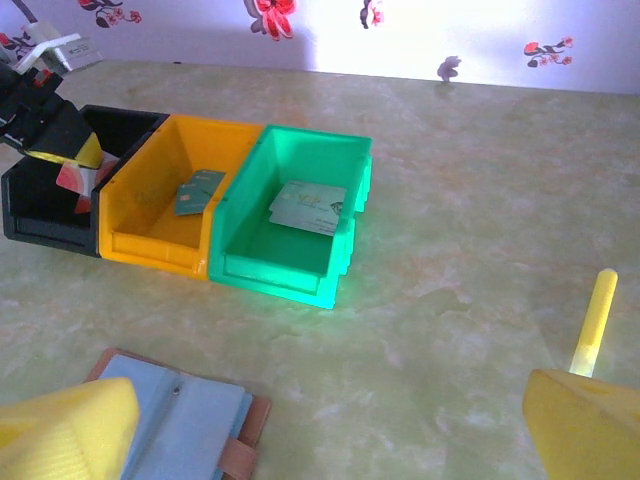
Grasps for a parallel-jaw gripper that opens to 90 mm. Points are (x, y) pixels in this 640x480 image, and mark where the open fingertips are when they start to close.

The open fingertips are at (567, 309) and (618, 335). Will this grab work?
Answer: Yes

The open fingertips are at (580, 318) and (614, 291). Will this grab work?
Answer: No

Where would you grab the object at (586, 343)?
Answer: [[572, 309], [615, 329]]

